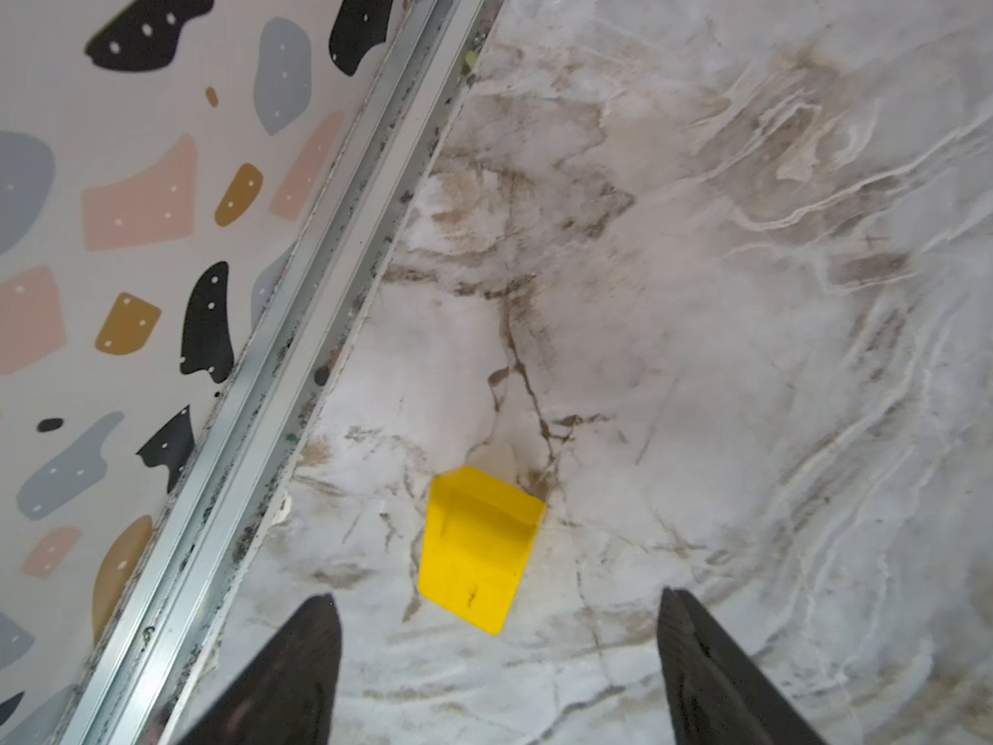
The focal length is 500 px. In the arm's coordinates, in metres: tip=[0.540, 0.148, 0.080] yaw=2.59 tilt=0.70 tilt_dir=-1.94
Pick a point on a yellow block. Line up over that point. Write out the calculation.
Yellow block: pixel (483, 517)
Spot straight below the gripper: (520, 583)
Gap right in the image ≈ -0.008 m
Gap up in the image ≈ 0.016 m
Image right, in the arm's axes = (cos(yaw), sin(yaw)) = (cos(2.59), sin(2.59)) = (-0.852, 0.524)
Image up, in the arm's axes = (-sin(yaw), cos(yaw)) = (-0.524, -0.852)
Move = gap right × image right + gap up × image up = -0.008 × (-0.852, 0.524) + 0.016 × (-0.524, -0.852) = (-0.002, -0.018) m
Goal = tip + move = (0.540, 0.148) + (-0.002, -0.018) = (0.538, 0.130) m
Length of the move = √((-0.002)² + (-0.018)²) = 0.018 m
Lined up before moving (within 0.02 m)? 0.018 < 0.02, so yes
